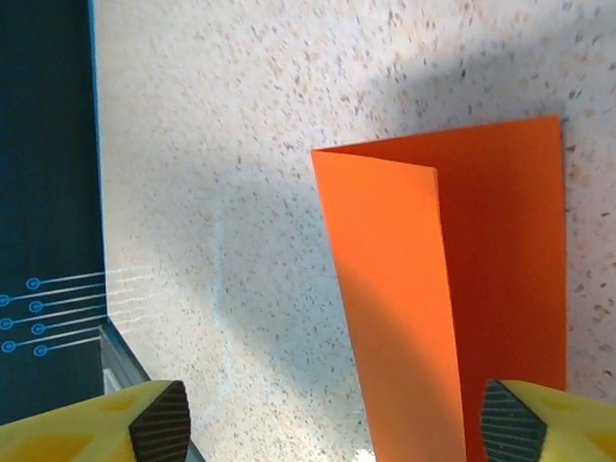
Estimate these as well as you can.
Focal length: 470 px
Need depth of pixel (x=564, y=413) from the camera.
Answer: 71 millimeters
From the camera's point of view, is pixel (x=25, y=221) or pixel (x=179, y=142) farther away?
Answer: pixel (x=25, y=221)
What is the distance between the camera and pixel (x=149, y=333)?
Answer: 555 millimeters
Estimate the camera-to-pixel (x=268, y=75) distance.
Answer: 292 millimeters
